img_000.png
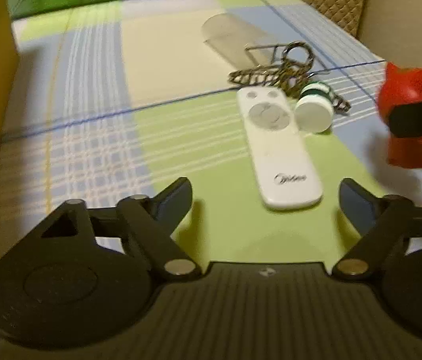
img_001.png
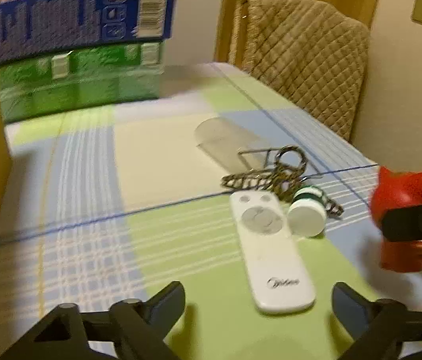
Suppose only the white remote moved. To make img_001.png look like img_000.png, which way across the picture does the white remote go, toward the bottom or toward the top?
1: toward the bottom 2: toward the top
2
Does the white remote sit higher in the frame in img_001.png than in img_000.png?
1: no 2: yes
1
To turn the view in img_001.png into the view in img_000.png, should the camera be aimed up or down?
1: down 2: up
1
